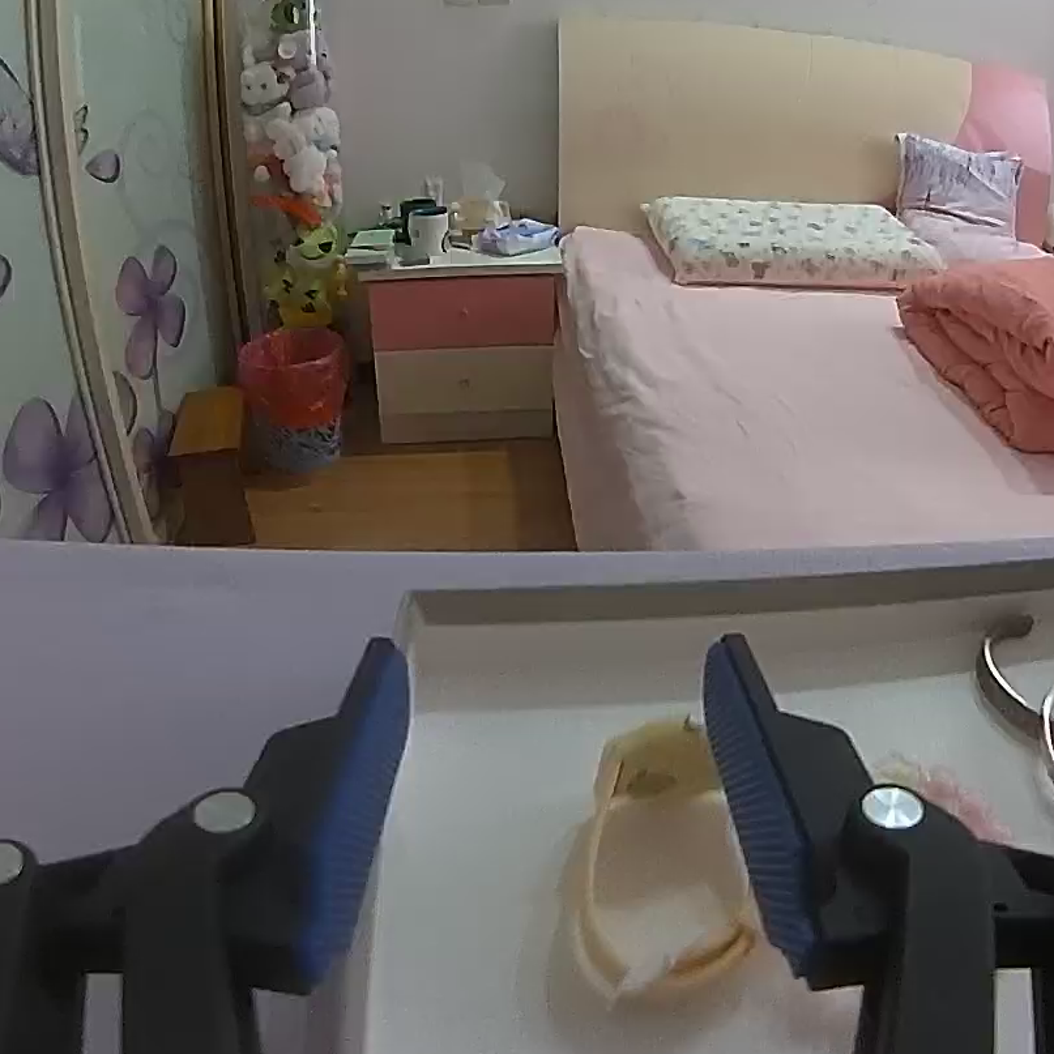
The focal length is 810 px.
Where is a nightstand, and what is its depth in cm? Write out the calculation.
Pixel: (464, 327)
Opposite edges: (460, 248), (467, 439)
Size in the image = sqrt((467 - 460)**2 + (439 - 248)**2) = 191 px
True size ~ 46.2 cm
Distance = focal length * true size / size in the image = 810 * 46.2 / 191 = 195.9 cm
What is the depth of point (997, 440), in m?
1.11
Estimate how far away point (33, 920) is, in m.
0.05
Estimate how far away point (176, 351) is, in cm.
166.9
